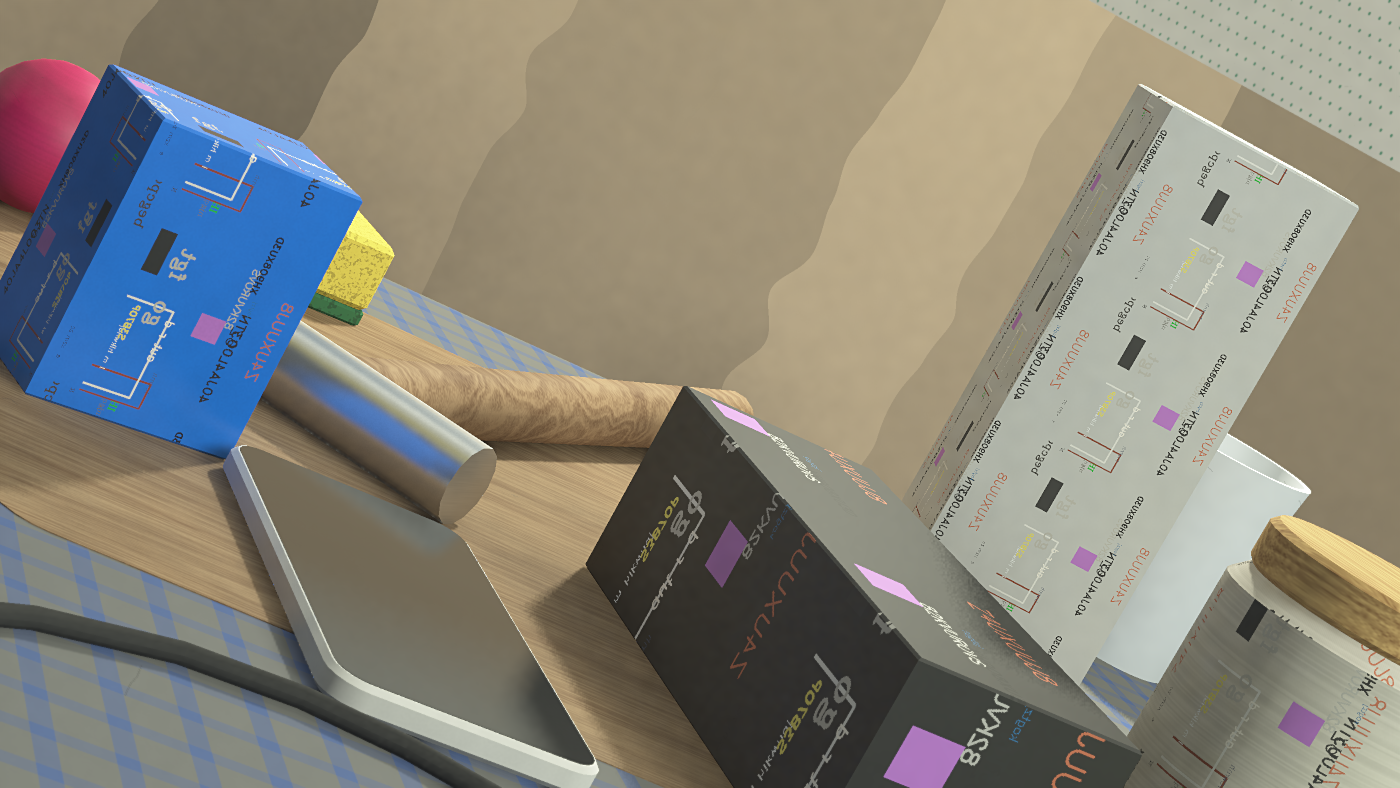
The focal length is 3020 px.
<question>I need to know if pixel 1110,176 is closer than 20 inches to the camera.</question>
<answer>no</answer>
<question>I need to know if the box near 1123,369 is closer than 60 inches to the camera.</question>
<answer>yes</answer>
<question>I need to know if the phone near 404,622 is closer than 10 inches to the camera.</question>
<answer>no</answer>
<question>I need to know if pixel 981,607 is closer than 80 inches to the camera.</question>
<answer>yes</answer>
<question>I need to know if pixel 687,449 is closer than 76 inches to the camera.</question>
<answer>yes</answer>
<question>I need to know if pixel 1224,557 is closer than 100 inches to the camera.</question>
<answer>yes</answer>
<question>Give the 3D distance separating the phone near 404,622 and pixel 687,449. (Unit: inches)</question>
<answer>6.6 inches</answer>
